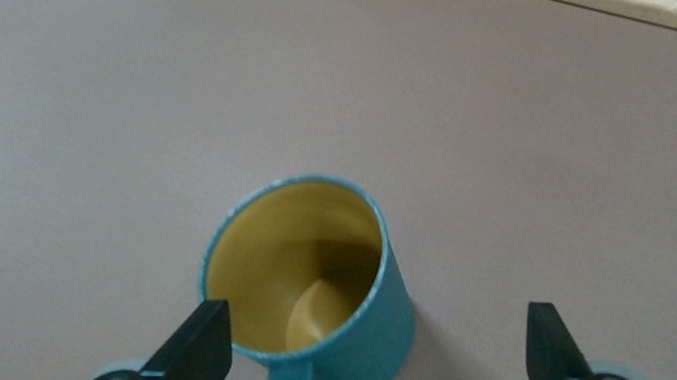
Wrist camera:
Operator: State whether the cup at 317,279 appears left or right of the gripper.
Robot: left
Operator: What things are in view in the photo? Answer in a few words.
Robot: A mug, a plain surface and gripper fingers.
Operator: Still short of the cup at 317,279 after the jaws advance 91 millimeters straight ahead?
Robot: yes
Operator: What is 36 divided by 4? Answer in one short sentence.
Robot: 36 divided by 4 is 9.
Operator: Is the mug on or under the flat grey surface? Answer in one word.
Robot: On
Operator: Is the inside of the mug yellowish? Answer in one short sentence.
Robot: Yes, the inside of the mug is yellowish.
